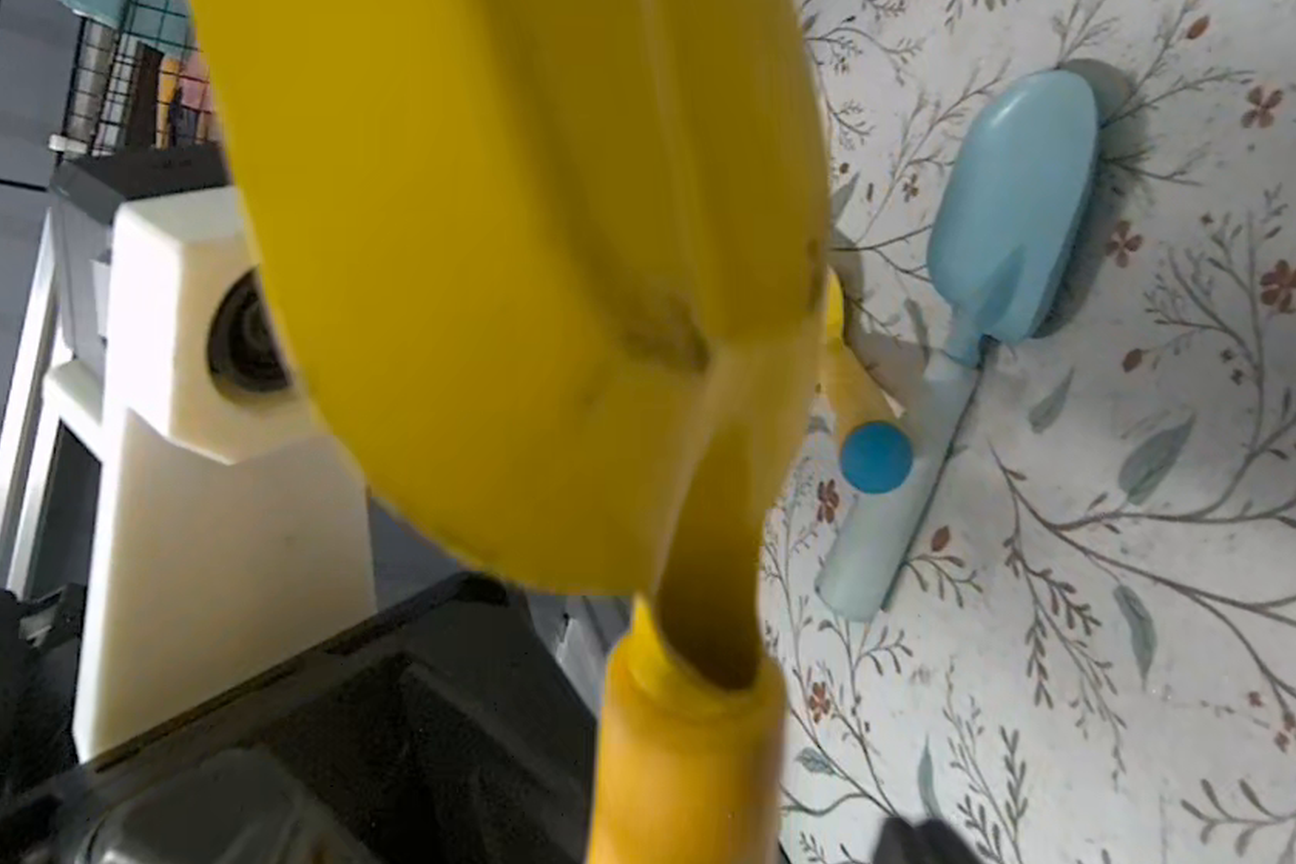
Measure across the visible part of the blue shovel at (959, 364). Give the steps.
Physical size: about 19.9 cm
Edge pixels: (877, 612), (1058, 70)
Size in pixels = sqrt((1058 - 877)^2 + (612 - 70)^2) = 571 px
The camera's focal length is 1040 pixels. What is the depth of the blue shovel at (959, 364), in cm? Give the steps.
Depth = focal length * physical size / size in pixels = 1040 * 19.9 / 571 = 36.2 cm
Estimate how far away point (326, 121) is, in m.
0.07
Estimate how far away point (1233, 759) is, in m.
0.26
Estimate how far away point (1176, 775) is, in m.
0.27
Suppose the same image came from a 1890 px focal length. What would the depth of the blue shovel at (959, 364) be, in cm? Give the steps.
Depth = focal length * physical size / size in pixels = 1890 * 19.9 / 571 = 65.9 cm
